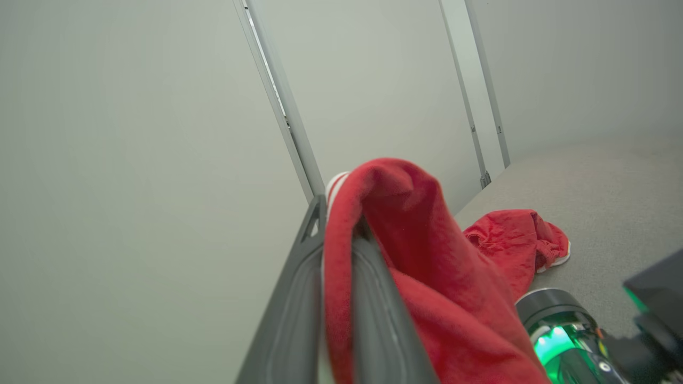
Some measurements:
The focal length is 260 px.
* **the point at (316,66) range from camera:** 31.1 in
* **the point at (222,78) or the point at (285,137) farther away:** the point at (285,137)
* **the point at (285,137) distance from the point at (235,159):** 6.0 in
